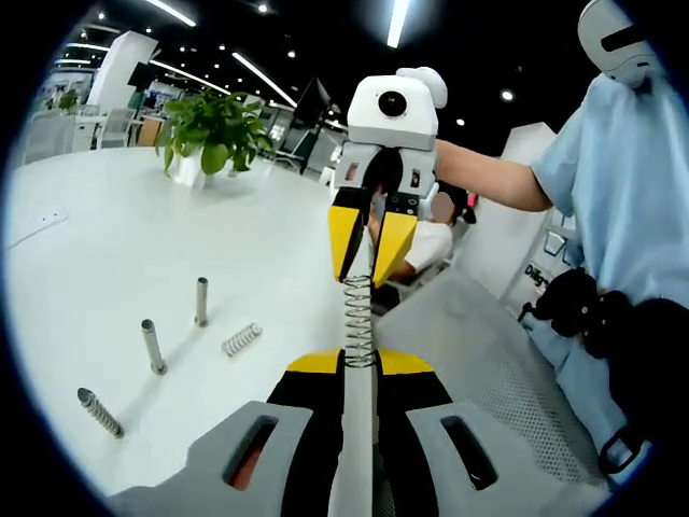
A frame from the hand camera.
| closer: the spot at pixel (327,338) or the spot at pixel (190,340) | The spot at pixel (190,340) |
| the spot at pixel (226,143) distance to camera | 48.5 cm |
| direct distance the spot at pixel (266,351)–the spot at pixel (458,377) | 20.9 cm |
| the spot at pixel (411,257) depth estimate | 97.1 cm |
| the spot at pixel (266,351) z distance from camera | 21.3 cm |
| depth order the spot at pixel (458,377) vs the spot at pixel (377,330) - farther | The spot at pixel (377,330) |
